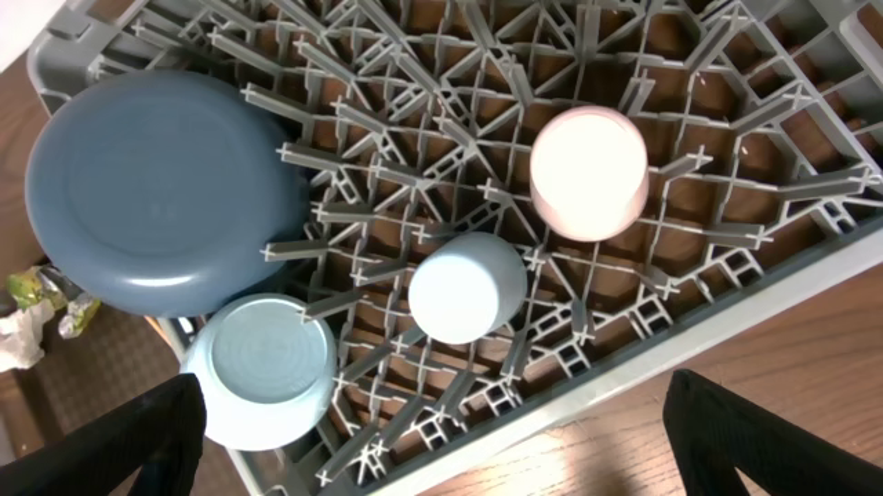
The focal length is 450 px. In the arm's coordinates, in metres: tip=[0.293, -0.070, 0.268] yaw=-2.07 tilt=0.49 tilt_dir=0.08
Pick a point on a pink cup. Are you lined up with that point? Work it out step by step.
Pink cup: at (589, 178)
Where the gripper would land: (533, 283)
Offset right in the picture: about 0.037 m
Offset up in the picture: about 0.067 m
Picture right, in the arm's axes = (cos(yaw), sin(yaw)) = (cos(-2.07), sin(-2.07)) = (-0.479, -0.878)
Picture up, in the arm's axes = (-sin(yaw), cos(yaw)) = (0.878, -0.479)
Move = offset right * picture right + offset up * picture up = 0.037 * (-0.479, -0.878) + 0.067 * (0.878, -0.479) = (0.041, -0.065) m
Target = tip + move = (0.293, -0.070) + (0.041, -0.065) = (0.334, -0.135) m
Distance to move = sqrt(0.041^2 + (-0.065)^2) = 0.077 m
Lined up (within 0.02 m)? 0.077 >= 0.02, so no
